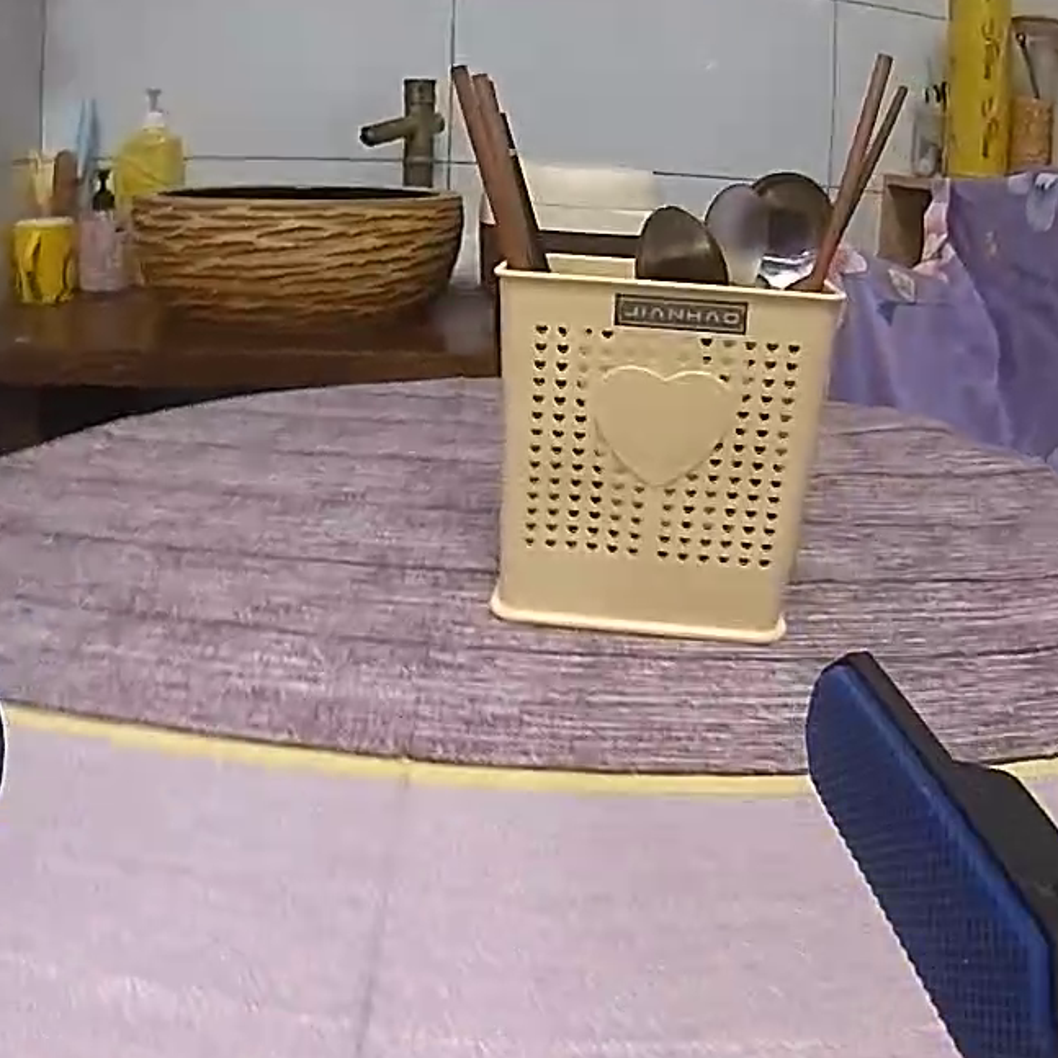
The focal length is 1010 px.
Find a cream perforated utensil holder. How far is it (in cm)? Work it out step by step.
Position in the image: (661, 411)
Endpoints: (505, 445), (809, 470)
Size in the image = √((809 − 505)² + (470 − 445)²) = 305 px
True size ≈ 12.9 cm
Depth = focal length × true size ÷ size in the image = 1010 × 12.9 ÷ 305 = 42.7 cm
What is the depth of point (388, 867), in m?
0.275
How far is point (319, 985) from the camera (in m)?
0.227
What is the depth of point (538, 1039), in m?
0.208
